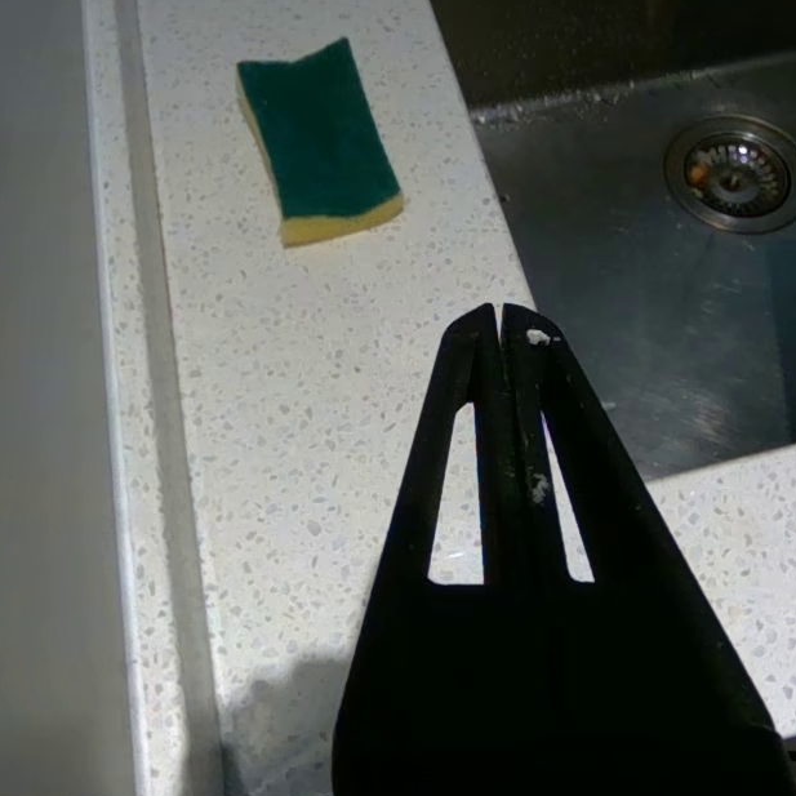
The green sponge — how wide is it in reality? Use centimetres.

4.9 cm

Out of the sink drain and the green sponge, which one is the farther away?

the sink drain

